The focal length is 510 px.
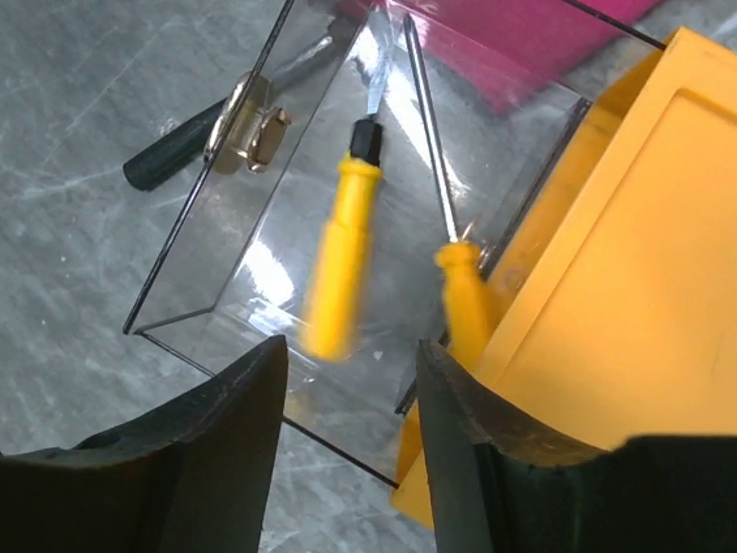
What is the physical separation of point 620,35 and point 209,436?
0.527 ft

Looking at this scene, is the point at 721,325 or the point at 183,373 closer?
the point at 721,325

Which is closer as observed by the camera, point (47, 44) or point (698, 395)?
point (698, 395)

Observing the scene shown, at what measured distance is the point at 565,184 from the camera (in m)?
0.210

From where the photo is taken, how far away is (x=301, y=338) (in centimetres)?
31.1

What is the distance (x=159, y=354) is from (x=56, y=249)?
0.309 ft

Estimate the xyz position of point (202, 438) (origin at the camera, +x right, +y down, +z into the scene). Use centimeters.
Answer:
(-2.5, 2.5, 7.8)

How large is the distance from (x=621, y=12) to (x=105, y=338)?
13.80 inches

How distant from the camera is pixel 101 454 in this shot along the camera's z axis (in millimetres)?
66

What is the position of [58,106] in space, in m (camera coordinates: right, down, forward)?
(-0.193, -0.106, 0.318)

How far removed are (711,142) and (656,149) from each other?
0.014 metres

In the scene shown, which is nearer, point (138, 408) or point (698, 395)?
point (698, 395)

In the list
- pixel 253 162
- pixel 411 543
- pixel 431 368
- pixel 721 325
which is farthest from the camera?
pixel 411 543

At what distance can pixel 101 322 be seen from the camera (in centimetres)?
32.5

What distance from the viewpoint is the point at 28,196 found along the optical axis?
0.325 meters

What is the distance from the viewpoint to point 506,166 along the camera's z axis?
28.9 cm

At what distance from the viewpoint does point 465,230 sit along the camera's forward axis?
11.60 inches

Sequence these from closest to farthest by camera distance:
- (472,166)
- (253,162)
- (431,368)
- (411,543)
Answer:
(431,368)
(253,162)
(472,166)
(411,543)

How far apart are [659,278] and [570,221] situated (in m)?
0.030

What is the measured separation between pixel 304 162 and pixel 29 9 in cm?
19.8

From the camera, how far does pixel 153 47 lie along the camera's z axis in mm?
308

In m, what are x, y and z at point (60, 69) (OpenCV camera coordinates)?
(-0.190, -0.128, 0.316)

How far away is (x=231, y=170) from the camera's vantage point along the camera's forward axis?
19.0 centimetres
